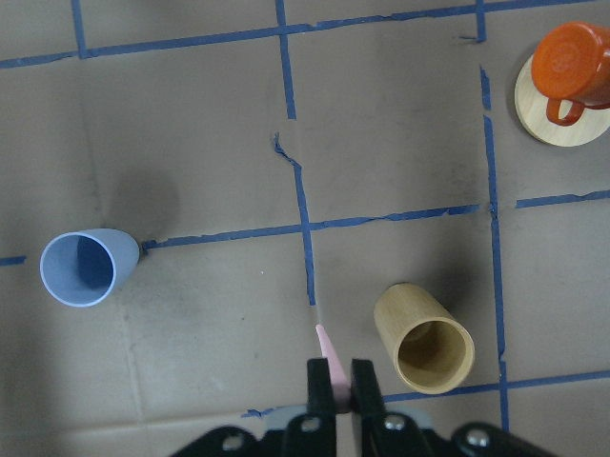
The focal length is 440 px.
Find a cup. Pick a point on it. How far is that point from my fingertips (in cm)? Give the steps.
Where the fingertips would meet: at (340, 390), depth ~ 16.0 cm
Cup: at (86, 264), depth ~ 52.9 cm
Forward = object depth - fingertip depth = 52.9 - 16.0 = 36.9 cm
Right of the fingertips ~ -28.1 cm
Down from the fingertips ~ -1.3 cm
Distance = sqrt(forward**2 + right**2 + down**2) = sqrt(36.9**2 + (-28.1)**2 + (-1.3)**2) = 46.4 cm
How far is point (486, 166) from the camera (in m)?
0.545
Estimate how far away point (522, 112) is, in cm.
52.7
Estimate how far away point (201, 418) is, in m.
0.587
